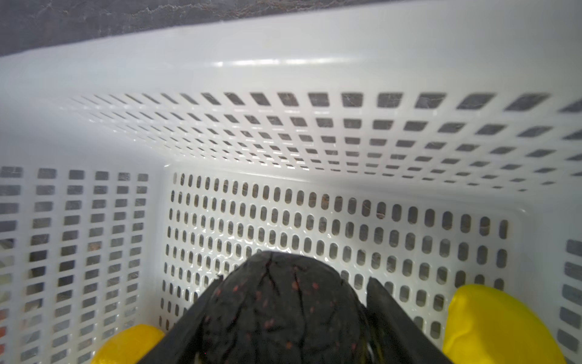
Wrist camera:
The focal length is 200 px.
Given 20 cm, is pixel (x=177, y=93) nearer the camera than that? yes
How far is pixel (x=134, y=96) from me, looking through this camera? 9.0 cm
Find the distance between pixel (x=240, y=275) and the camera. 7.4 cm
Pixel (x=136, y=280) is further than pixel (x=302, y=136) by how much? 9.1 cm
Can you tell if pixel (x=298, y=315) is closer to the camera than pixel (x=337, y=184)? yes
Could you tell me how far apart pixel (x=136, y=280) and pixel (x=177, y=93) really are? 18.6 cm
